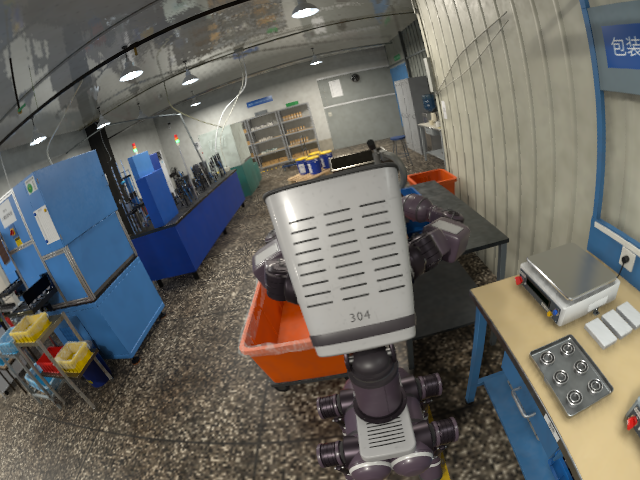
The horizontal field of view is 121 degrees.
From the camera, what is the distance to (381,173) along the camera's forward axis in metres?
0.68

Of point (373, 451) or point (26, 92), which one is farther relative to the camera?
point (26, 92)

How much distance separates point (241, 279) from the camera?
132.39 inches

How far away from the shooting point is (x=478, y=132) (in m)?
1.98

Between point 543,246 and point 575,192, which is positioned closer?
point 575,192

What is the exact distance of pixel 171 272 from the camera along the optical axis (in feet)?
11.60

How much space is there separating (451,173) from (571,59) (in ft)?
6.48

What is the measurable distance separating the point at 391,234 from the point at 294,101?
9346 mm

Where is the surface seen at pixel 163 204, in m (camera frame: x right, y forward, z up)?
(-1.895, 3.330, 0.430)

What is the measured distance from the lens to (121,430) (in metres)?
1.63

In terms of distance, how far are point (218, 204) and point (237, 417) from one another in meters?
3.64

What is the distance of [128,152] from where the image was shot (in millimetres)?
7702

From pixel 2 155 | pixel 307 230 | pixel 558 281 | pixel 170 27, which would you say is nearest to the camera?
pixel 307 230

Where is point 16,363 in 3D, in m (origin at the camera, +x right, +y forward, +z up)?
(-3.892, 2.254, -1.584)

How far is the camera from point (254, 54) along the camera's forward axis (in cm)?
580.5

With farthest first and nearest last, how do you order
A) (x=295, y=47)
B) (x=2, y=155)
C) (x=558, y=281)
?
(x=295, y=47) → (x=2, y=155) → (x=558, y=281)

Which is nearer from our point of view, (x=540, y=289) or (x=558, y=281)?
(x=558, y=281)

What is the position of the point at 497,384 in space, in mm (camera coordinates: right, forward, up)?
(897, 1234, -731)

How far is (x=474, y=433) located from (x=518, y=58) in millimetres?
2010

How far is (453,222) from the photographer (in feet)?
3.56

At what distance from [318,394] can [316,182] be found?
1.52 metres

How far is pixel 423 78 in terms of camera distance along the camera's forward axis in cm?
578.0

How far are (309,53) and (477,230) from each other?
7.94m
